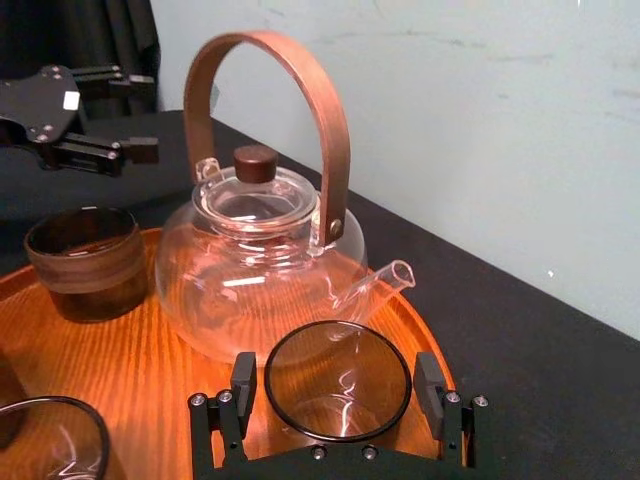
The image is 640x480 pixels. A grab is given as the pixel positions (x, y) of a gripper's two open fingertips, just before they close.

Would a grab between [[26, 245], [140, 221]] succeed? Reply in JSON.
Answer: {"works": false, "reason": "slips"}

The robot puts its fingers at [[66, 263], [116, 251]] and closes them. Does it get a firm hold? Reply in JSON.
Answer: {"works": false, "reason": "too_narrow"}

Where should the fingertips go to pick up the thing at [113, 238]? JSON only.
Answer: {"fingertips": [[19, 283], [158, 247]]}

